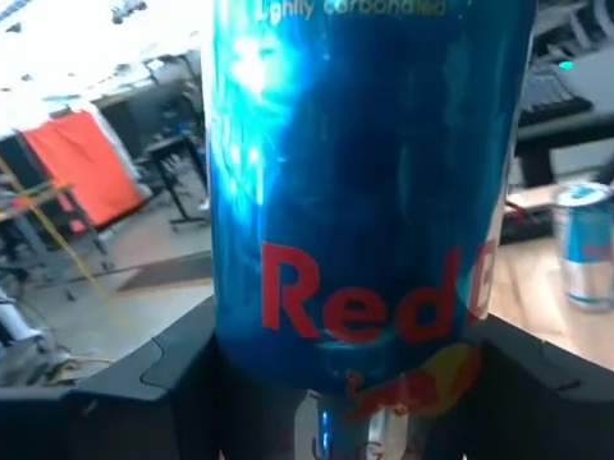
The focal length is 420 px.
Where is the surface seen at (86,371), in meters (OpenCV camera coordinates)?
(-1.387, 0.888, 2.546)

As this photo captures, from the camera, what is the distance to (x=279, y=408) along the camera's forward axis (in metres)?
0.071

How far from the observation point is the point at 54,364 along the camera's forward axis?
9.009 feet

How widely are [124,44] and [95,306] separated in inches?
120.37

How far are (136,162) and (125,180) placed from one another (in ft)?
0.857

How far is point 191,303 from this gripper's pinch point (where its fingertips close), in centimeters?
291.7

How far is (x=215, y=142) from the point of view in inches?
2.75

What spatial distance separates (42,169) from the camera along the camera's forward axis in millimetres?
4476

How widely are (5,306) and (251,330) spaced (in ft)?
11.949

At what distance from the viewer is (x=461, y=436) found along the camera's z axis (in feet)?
0.253

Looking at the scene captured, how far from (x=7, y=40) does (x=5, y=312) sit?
2988 mm

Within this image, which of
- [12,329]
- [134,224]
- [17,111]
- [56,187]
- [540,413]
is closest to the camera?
[540,413]

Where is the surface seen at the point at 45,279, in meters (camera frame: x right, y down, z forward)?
(-2.681, 0.504, 4.149)

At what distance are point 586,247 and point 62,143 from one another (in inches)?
205.85

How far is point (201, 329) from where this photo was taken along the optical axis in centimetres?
7.9

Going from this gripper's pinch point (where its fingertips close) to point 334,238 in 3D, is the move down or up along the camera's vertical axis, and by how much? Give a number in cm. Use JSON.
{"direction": "up", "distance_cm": 1.9}

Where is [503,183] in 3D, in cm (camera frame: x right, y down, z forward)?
(3.3, -0.8, 7.0)

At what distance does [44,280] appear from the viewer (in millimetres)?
4163

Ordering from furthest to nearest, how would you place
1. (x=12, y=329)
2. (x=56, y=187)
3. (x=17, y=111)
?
(x=17, y=111)
(x=56, y=187)
(x=12, y=329)

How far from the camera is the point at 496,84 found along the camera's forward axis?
0.062 meters

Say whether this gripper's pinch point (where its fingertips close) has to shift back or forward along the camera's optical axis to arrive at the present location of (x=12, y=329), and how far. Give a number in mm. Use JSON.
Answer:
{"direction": "forward", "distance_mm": 2860}

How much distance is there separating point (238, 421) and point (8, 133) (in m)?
5.512

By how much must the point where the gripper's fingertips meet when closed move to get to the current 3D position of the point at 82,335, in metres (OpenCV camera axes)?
(-1.690, 0.771, 2.931)

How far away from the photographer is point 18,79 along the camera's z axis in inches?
170.69

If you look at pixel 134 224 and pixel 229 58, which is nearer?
pixel 229 58

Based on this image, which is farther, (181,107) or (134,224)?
(134,224)

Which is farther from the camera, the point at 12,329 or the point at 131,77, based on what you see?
the point at 131,77
